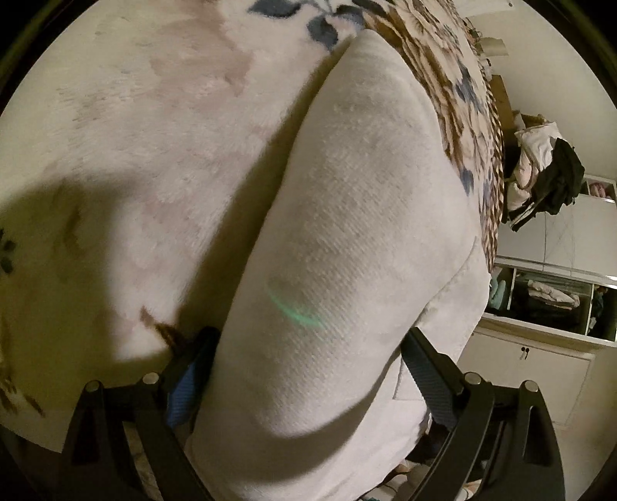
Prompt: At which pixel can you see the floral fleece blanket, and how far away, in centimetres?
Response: (154, 135), 6 centimeters

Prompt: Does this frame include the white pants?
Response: yes

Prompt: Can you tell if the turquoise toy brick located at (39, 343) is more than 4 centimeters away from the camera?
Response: I can't answer that: there isn't a turquoise toy brick in the photo.

